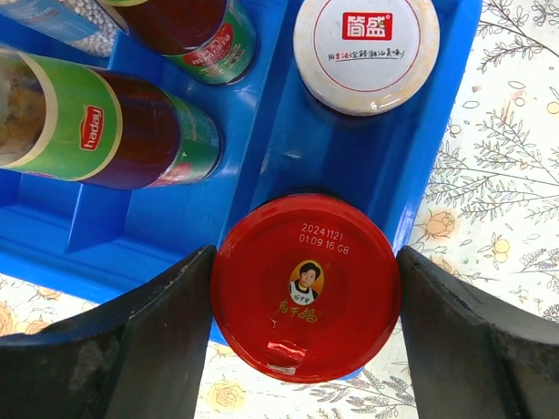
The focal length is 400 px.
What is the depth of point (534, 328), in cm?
7.2
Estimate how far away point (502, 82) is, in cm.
25.9
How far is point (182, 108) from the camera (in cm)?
19.8
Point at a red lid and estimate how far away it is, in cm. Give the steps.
Pixel: (306, 322)
Endpoints: (305, 194), (305, 382)
Size in the image = 382 - 194 = 188 px
Physical size ~ 6.5 cm
Depth = focal length * physical size / size in the image = 400 * 6.5 / 188 = 13.8 cm
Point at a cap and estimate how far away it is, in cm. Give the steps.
Pixel: (368, 22)
Endpoints: (294, 48), (438, 48)
Size in the image = 438 - 294 = 144 px
Physical size ~ 6.0 cm
Depth = focal length * physical size / size in the image = 400 * 6.0 / 144 = 16.7 cm
